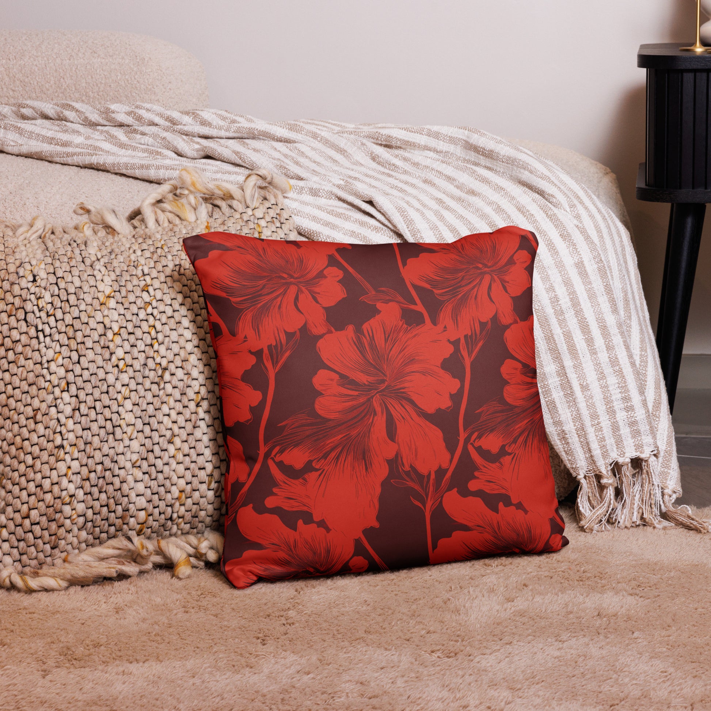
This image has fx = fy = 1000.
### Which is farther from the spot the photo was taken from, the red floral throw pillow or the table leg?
the table leg

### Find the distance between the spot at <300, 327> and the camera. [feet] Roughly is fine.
around 4 feet

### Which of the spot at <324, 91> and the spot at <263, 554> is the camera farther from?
the spot at <324, 91>

